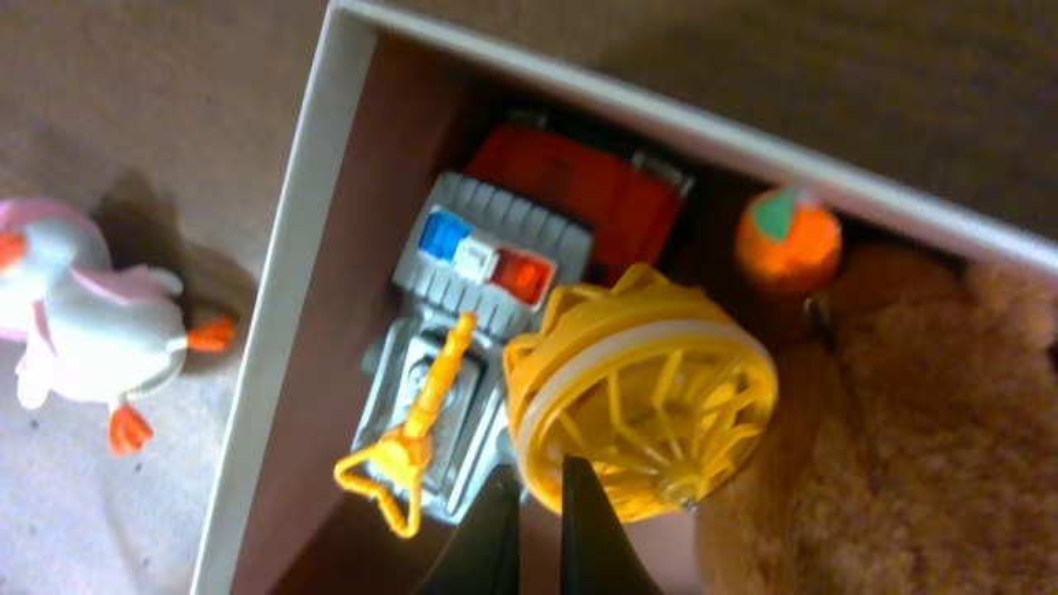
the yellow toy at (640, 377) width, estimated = 0.05 m
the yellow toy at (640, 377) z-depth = 0.10 m
